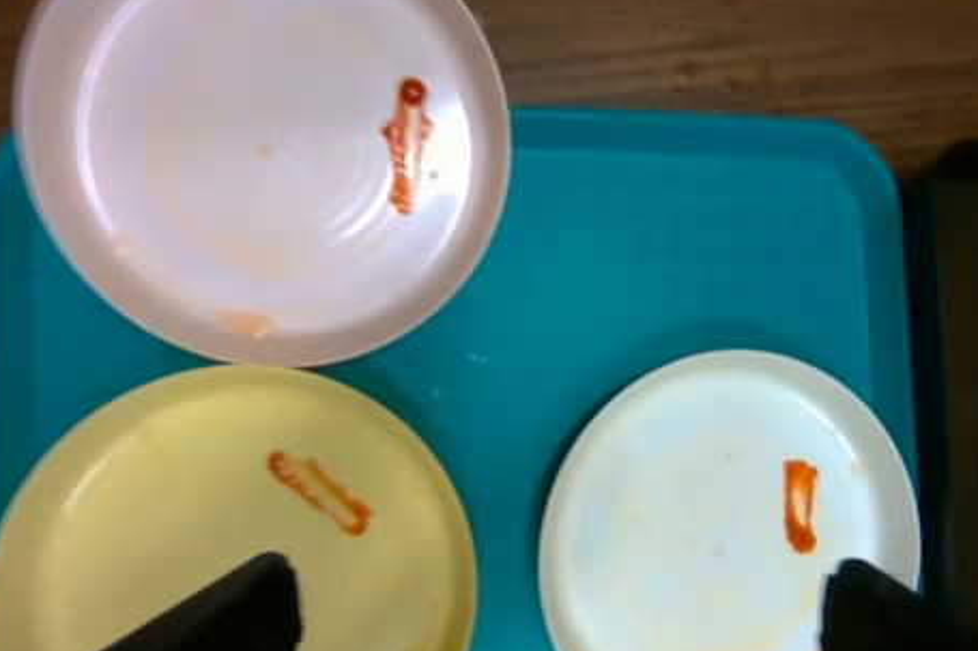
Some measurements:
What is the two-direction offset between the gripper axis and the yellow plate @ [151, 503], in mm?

left 171 millimeters / down 116 millimeters

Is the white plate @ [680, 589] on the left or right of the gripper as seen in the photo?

right

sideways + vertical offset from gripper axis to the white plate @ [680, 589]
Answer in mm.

right 56 millimeters / down 179 millimeters

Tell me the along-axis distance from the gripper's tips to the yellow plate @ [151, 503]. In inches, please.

approx. 6.3 inches

